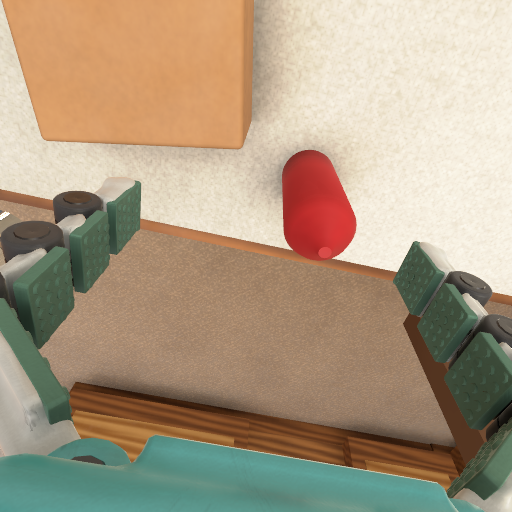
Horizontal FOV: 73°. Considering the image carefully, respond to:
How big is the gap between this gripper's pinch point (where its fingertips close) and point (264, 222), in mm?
211

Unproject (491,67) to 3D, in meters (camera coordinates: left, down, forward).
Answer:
(-0.189, -0.151, 0.275)

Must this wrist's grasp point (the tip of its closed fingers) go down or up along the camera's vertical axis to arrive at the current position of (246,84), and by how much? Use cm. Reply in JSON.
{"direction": "up", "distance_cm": 10.6}

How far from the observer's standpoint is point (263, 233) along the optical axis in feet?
1.20

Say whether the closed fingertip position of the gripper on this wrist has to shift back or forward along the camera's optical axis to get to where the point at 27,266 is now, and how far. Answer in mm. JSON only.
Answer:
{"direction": "back", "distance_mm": 62}

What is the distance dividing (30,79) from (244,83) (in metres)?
0.13

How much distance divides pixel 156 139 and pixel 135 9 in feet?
0.23

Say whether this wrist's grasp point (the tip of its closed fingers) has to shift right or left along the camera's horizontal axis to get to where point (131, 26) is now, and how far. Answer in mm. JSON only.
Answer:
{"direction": "left", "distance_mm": 80}

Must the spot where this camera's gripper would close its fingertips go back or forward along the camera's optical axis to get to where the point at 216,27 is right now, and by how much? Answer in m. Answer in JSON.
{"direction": "forward", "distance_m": 0.046}

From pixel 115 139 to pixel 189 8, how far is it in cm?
9.2

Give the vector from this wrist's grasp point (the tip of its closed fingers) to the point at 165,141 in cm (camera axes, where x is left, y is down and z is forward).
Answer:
(6.9, -6.8, 8.2)

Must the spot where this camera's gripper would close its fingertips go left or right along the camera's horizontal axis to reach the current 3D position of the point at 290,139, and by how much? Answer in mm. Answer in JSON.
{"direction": "right", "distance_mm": 23}

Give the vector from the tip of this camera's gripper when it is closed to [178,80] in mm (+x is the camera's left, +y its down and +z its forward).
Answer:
(56, -98, 61)

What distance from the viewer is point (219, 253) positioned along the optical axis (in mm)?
1248

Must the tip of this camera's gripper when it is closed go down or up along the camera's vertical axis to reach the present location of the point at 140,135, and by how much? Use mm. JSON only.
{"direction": "up", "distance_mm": 71}

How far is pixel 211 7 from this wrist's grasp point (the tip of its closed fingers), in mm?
139

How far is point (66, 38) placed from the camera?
202 mm

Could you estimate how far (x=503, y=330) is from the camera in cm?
10.2

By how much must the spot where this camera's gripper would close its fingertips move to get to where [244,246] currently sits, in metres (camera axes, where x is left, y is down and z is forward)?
(0.021, -0.001, 0.240)

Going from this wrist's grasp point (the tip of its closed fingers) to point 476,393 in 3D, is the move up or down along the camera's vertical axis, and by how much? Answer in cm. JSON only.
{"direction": "down", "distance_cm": 4.9}
